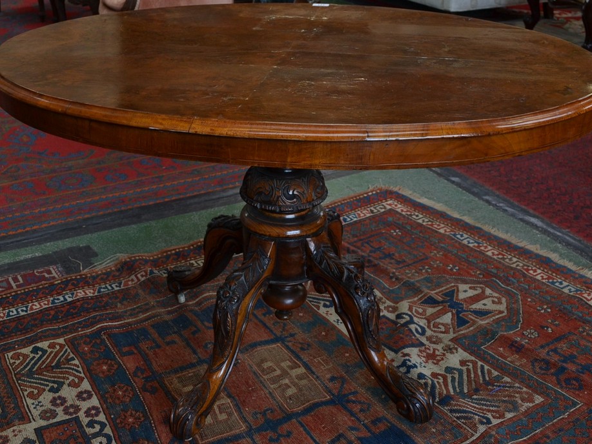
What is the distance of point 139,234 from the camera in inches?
81.1

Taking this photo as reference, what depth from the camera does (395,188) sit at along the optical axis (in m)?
2.34

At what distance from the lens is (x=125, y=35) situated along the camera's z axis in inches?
56.2

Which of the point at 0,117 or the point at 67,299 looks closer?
the point at 67,299

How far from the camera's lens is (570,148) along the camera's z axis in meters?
2.72

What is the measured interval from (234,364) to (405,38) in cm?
76

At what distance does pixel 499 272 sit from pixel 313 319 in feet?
1.81

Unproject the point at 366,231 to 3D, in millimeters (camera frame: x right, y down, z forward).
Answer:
(211, 28, 2055)

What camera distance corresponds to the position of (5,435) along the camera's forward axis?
1.30 metres

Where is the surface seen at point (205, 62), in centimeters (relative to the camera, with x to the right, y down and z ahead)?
(-16, -28, 122)

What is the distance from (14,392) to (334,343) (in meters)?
0.69

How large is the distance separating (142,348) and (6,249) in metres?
0.68

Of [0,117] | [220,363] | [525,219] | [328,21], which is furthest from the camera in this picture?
[0,117]

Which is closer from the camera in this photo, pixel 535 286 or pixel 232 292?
pixel 232 292

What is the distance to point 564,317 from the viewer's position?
1.66 meters

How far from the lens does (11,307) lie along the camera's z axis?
169 cm

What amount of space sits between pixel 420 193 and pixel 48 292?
1230 millimetres

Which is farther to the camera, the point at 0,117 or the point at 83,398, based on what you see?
the point at 0,117

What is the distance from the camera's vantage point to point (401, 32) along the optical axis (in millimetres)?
1493

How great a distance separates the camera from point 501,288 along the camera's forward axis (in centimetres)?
178

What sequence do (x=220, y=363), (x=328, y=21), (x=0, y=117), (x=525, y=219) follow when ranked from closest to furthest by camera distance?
(x=220, y=363) < (x=328, y=21) < (x=525, y=219) < (x=0, y=117)

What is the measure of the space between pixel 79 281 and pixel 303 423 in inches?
31.0

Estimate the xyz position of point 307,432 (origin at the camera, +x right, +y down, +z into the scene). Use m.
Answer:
(0.02, 0.40, 1.31)
